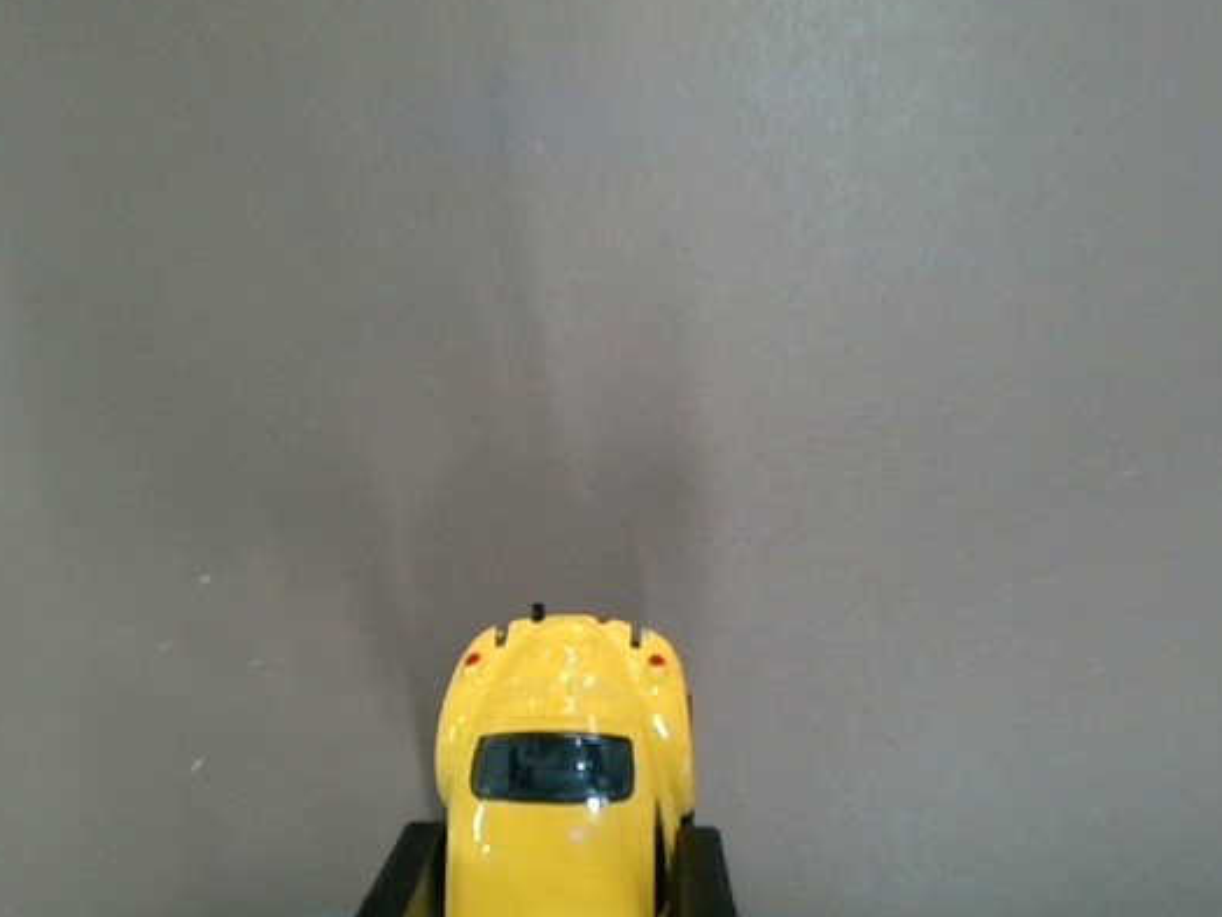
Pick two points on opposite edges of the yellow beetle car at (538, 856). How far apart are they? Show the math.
Physical size ≈ 3.5 cm
Endpoints: (448, 856), (670, 856)
Apparent size = 670 − 448 = 222 px
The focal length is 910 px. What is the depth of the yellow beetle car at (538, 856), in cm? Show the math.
Depth = focal length × physical size ÷ apparent size = 910 × 3.5 ÷ 222 = 14.3 cm
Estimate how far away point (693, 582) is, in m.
0.191
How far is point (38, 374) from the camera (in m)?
0.192
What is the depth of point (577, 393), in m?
0.189
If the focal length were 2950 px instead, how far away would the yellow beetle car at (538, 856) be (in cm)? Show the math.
Depth = focal length × physical size ÷ apparent size = 2950 × 3.5 ÷ 222 = 46.5 cm
